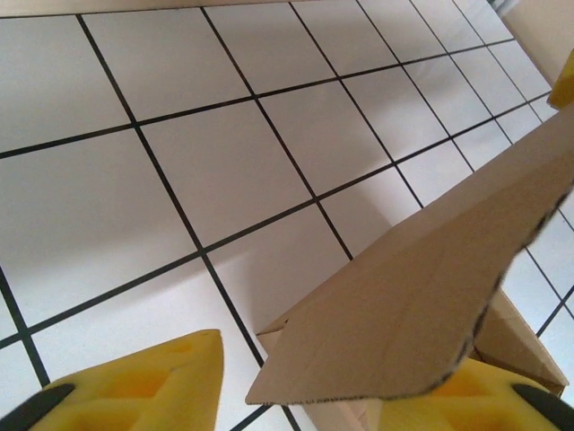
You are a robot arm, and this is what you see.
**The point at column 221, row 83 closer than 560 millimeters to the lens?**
Yes

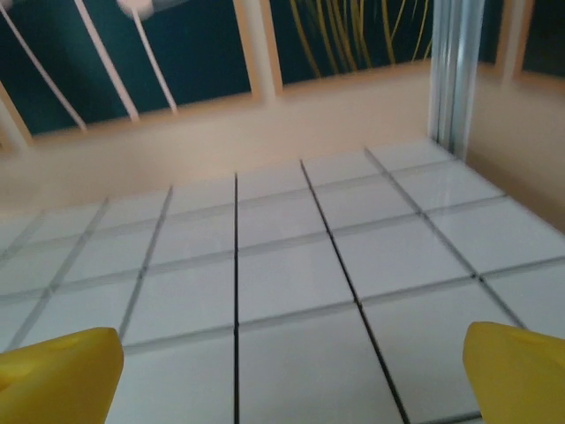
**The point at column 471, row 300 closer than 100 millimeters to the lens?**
No

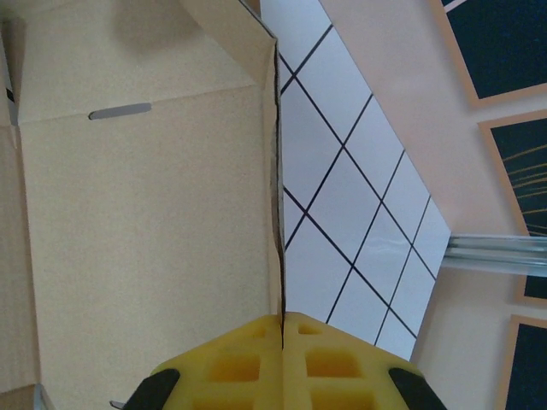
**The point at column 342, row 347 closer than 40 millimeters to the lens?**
No

